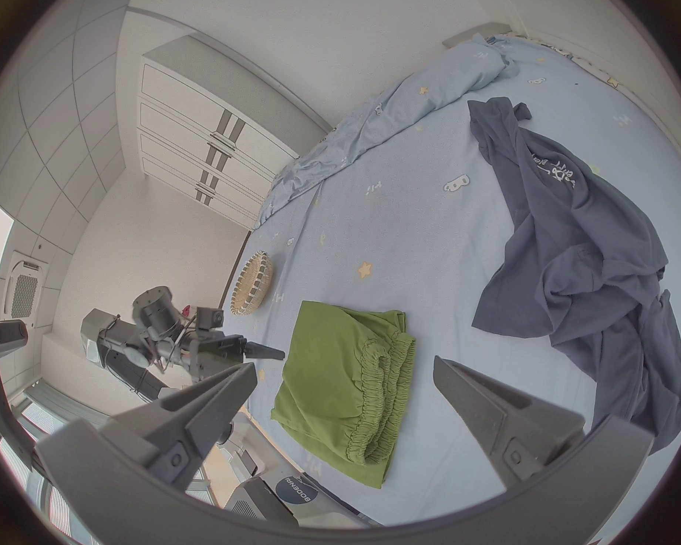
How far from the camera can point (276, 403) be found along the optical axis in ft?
1.093

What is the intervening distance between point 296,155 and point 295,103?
0.573 metres

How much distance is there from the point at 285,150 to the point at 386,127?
3.382ft

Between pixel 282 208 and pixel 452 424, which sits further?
pixel 282 208

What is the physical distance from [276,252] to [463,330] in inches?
29.57

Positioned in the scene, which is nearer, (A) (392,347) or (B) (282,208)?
(A) (392,347)

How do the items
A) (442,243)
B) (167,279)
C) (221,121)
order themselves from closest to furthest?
(442,243) → (221,121) → (167,279)

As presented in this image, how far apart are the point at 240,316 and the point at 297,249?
460 millimetres

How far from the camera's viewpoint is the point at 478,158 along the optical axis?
28.0 cm

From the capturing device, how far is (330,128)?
1.480 metres

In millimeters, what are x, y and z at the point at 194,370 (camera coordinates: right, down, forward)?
(-193, 130, 198)

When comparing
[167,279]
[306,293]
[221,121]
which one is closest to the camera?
[306,293]

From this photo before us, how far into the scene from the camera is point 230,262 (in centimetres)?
329.4

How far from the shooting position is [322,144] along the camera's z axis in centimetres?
95.3

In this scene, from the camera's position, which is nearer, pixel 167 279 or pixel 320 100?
pixel 320 100

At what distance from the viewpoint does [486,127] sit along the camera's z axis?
0.815 feet

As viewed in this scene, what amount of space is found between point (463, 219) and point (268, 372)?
57.9cm

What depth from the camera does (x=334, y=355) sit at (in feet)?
0.996

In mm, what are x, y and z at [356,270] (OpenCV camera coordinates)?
(34, -5, 403)

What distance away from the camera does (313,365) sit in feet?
1.077

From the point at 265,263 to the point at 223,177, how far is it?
1593 millimetres

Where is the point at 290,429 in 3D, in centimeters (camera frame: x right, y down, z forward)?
(-9.6, 30.1, 29.9)

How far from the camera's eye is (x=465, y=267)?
0.242m
